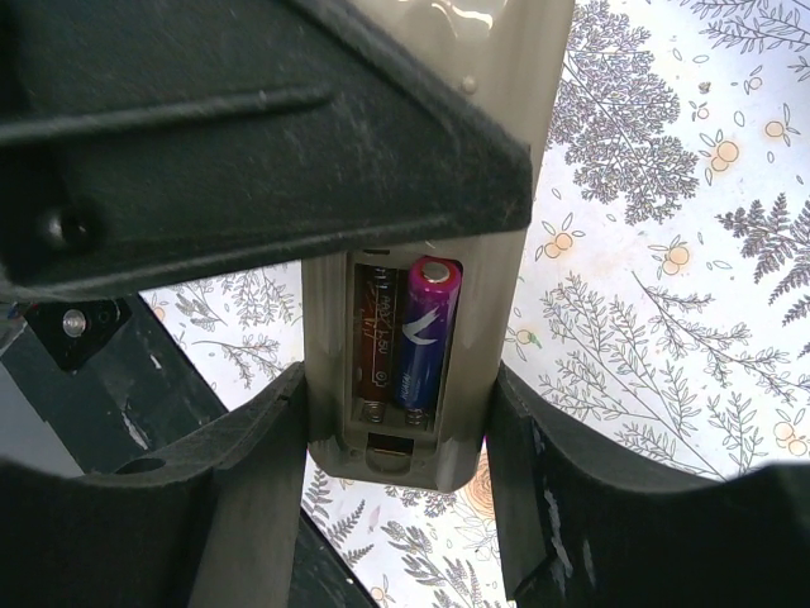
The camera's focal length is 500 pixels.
The sideways correction needed to align the end effector with the flowered table cover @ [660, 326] is 5.5 in to the right.
The distance from the fingertips to the purple battery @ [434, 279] is 2.1 in.
